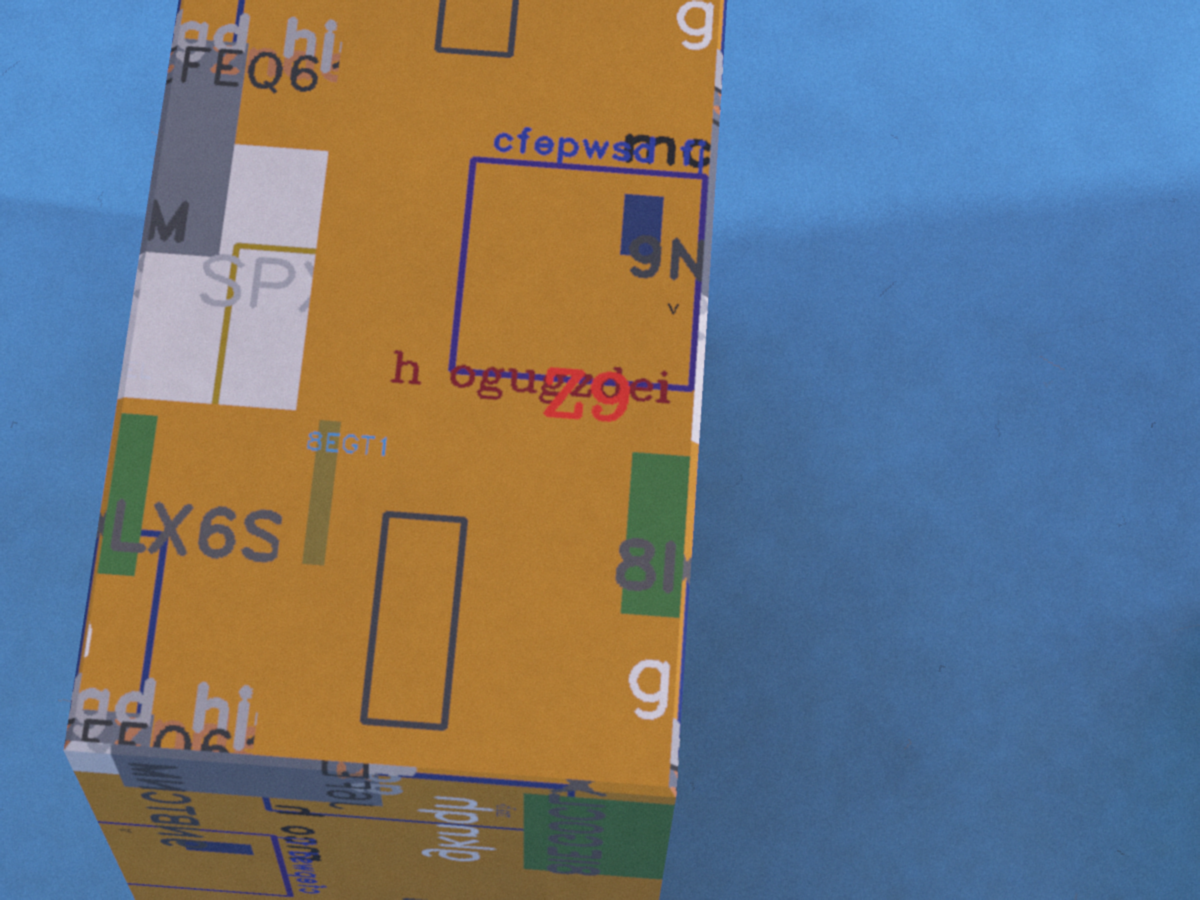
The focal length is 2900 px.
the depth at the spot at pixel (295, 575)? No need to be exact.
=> Estimated at 293 millimeters.
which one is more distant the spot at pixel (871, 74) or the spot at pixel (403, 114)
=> The spot at pixel (871, 74) is deeper.
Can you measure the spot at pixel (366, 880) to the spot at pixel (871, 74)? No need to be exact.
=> It comes to 278 millimeters.
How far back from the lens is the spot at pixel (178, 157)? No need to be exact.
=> About 312 millimeters from the camera.
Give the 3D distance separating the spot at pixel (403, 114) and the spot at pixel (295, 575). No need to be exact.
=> Estimated: 54 millimeters.
